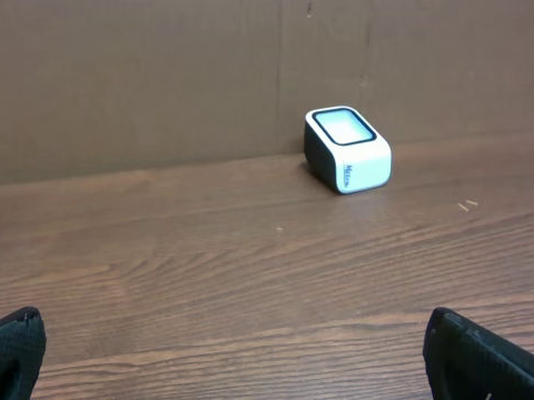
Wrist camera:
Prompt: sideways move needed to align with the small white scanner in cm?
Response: 15.8 right

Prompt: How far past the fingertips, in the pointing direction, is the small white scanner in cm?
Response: 39.5

